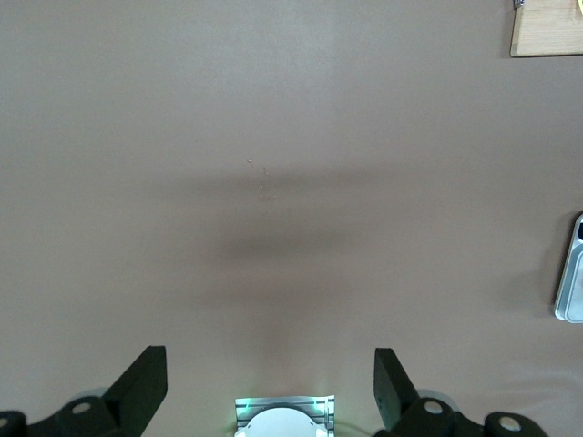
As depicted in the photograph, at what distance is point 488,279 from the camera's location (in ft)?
2.007

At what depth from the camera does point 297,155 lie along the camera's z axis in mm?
529

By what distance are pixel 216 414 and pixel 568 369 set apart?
2.295 feet

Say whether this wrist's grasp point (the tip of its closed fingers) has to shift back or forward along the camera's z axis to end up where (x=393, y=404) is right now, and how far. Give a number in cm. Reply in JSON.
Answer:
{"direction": "back", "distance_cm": 4.5}

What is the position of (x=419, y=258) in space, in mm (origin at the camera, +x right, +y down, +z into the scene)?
(211, 60, 593)

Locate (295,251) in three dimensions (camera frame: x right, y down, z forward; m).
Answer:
(0.002, 0.048, 0.582)

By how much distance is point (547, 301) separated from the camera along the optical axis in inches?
24.88

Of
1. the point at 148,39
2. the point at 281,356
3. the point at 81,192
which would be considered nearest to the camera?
the point at 148,39

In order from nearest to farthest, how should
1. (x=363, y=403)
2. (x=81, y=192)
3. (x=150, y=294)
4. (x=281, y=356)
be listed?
1. (x=81, y=192)
2. (x=150, y=294)
3. (x=281, y=356)
4. (x=363, y=403)

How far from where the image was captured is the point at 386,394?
129mm

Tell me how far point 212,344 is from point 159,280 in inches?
6.03

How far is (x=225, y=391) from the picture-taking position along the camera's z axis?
0.678 meters

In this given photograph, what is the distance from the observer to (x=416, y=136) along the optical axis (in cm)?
52.5

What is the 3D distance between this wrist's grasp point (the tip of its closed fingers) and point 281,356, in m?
0.523

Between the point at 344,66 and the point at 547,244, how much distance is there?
17.80 inches

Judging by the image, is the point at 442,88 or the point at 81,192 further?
the point at 81,192

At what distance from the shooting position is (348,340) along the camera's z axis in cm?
64.5

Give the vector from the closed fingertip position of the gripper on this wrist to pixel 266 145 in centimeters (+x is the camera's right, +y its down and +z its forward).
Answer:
(-3.1, -17.7, 35.8)

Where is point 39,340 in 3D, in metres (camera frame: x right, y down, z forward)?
(-0.455, 0.212, 0.625)

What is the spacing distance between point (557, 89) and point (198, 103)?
1.705ft

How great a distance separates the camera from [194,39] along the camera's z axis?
471 mm

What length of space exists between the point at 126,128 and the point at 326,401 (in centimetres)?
60.8

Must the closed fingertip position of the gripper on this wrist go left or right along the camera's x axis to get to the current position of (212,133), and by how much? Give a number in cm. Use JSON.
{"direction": "left", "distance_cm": 10.9}

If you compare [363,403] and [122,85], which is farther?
[363,403]

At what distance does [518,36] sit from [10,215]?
79.4cm

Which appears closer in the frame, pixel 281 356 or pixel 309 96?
pixel 309 96

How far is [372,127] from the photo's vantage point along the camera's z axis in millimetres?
519
